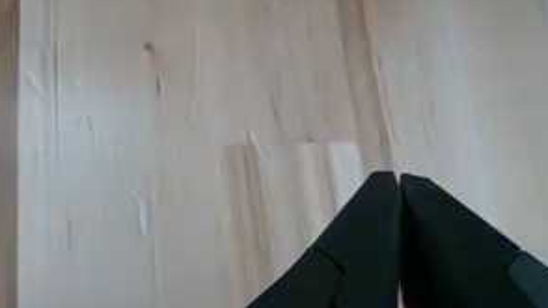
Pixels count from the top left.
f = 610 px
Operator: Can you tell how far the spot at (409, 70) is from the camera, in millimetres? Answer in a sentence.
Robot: The distance from the camera to the spot at (409, 70) is 189 millimetres.
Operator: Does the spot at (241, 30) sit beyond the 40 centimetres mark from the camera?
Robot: no
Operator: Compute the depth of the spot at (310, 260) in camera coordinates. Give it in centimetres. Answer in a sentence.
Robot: Looking through the camera, the spot at (310, 260) is about 7.3 centimetres away.
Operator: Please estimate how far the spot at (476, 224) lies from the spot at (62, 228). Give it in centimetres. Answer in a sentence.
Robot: The actual distance between the spot at (476, 224) and the spot at (62, 228) is close to 10.0 centimetres.
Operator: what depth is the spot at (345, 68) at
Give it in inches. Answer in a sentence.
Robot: Looking through the camera, the spot at (345, 68) is about 7.2 inches away.
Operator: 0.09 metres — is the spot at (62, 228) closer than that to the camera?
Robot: no
